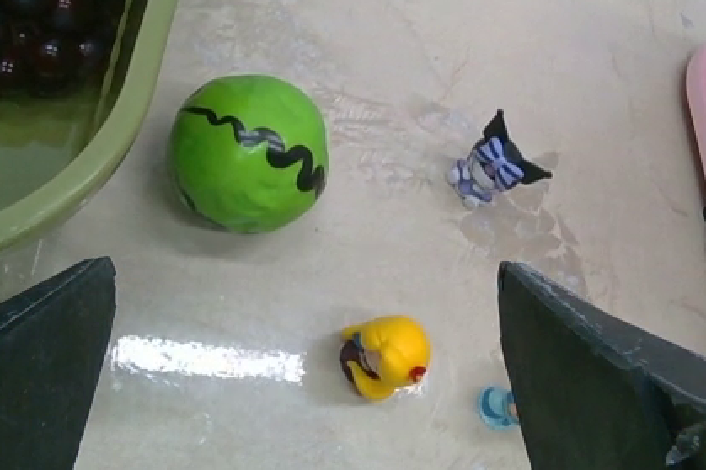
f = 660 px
- Is the yellow toy at (x=386, y=349) to your left, gripper-wise? True or false?
- false
- Side of the round green ball with respect to the end effector: left or right?
- left
- For this image, determine the depth of the yellow toy at (x=386, y=349). (Unit: centimeters)
- 31.5cm
